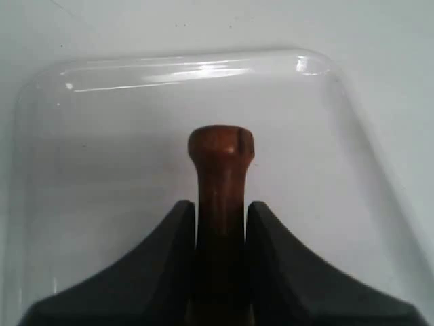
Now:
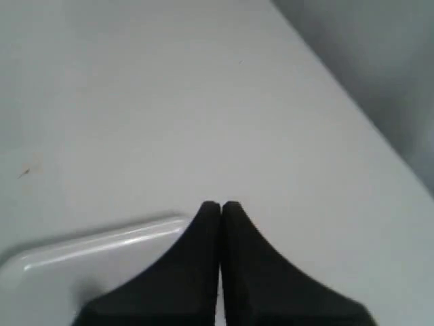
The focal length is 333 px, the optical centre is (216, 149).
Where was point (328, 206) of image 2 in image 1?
out of view
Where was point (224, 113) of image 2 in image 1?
out of view
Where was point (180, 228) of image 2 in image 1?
[304, 69]
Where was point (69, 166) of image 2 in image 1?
out of view
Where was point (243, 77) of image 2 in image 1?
out of view
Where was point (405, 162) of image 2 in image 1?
out of view
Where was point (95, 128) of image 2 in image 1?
out of view
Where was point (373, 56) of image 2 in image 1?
out of view
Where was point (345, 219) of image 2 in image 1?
out of view
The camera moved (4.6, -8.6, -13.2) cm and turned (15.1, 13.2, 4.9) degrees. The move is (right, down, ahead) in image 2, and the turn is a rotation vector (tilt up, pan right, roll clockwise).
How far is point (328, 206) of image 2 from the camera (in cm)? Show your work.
Match in image 1: out of view, so can't triangulate
Depth ~ 48.8 cm
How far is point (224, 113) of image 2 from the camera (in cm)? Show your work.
Match in image 1: out of view, so can't triangulate
Depth ~ 54.7 cm
